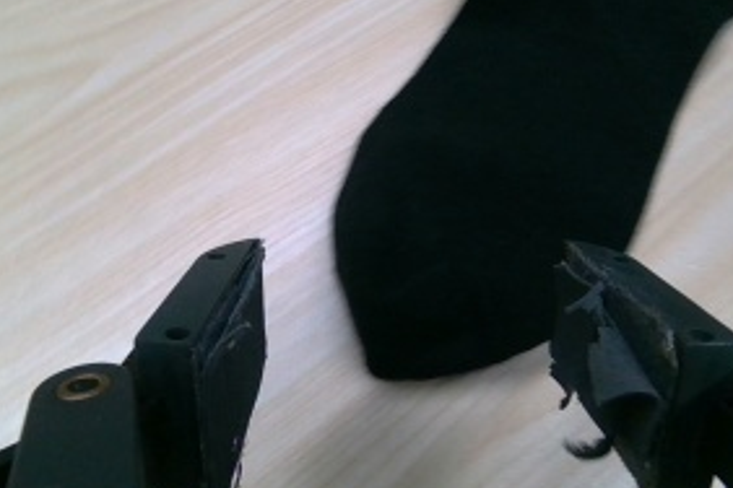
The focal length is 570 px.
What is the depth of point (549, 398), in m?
0.136
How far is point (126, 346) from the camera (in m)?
0.142
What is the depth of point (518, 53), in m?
0.193
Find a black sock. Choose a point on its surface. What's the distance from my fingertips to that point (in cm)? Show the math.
Where the fingertips would meet: pixel (412, 292), depth ~ 11.4 cm
Black sock: pixel (510, 146), depth ~ 17.2 cm
Forward = object depth - fingertip depth = 17.2 - 11.4 = 5.8 cm
Right of the fingertips ~ 3.5 cm
Down from the fingertips ~ -4.1 cm
Straight-line distance = sqrt(forward**2 + right**2 + down**2) = sqrt(5.8**2 + 3.5**2 + (-4.1)**2) = 7.9 cm
